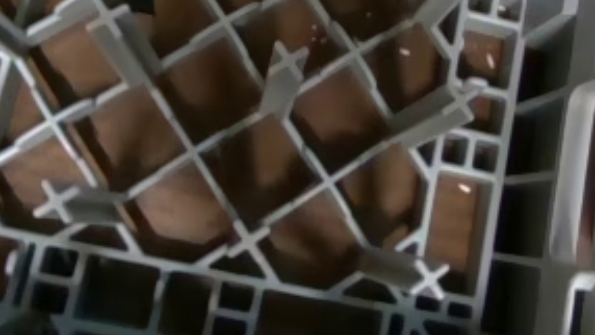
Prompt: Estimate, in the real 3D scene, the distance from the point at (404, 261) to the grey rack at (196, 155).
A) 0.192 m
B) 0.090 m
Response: B)

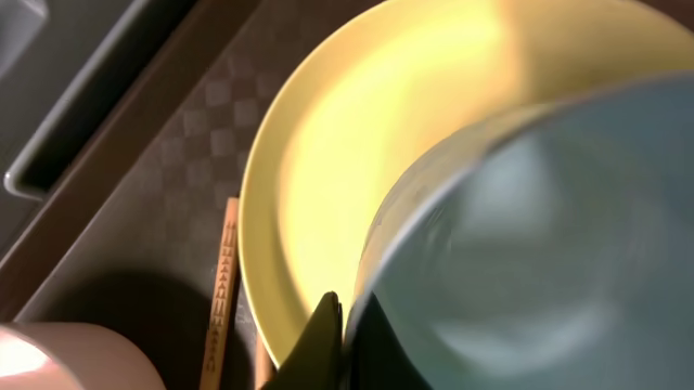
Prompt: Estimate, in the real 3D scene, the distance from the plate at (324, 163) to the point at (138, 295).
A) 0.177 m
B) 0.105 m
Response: B)

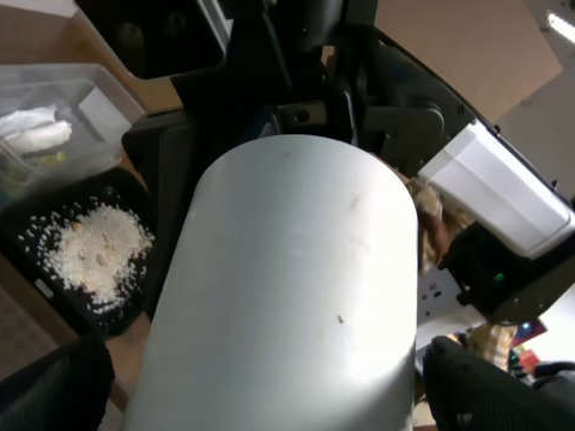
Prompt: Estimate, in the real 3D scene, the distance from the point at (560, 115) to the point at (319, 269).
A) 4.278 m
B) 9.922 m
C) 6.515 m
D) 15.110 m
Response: A)

